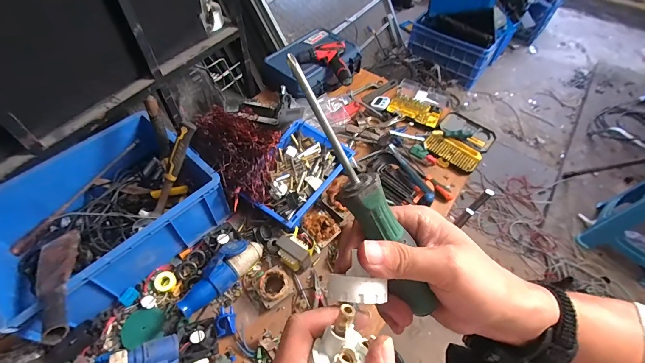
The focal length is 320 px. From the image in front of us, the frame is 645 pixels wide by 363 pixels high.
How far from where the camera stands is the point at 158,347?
0.649 metres

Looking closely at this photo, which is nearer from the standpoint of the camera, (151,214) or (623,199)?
(151,214)

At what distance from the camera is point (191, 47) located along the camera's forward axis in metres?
1.098

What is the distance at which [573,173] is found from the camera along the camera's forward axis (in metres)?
2.119

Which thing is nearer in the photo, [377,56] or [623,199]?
[623,199]

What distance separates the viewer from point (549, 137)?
2413 mm

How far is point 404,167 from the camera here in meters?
1.029

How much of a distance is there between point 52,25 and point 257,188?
0.604 metres

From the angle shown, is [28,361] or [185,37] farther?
[185,37]

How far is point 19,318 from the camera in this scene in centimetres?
59.3

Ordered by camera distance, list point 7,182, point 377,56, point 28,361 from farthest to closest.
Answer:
point 377,56, point 7,182, point 28,361

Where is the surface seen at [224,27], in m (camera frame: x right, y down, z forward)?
(-0.356, -0.558, 1.172)

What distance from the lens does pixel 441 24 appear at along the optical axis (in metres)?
2.432

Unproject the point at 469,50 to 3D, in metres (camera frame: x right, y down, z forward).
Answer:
(1.097, -0.980, 2.417)

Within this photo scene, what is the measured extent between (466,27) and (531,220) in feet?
4.685

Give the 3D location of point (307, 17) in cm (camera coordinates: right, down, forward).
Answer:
(-10.0, -106.6, 209.5)

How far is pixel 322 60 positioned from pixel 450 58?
1765mm

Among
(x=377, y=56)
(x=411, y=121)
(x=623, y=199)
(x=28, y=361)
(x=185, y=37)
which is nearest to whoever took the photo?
(x=28, y=361)

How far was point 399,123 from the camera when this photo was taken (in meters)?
1.181

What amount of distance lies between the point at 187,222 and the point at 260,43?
146.9 centimetres

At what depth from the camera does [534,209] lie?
1.945 metres

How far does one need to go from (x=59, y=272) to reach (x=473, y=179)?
2.032 meters

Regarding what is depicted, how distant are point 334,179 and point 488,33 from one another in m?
2.089
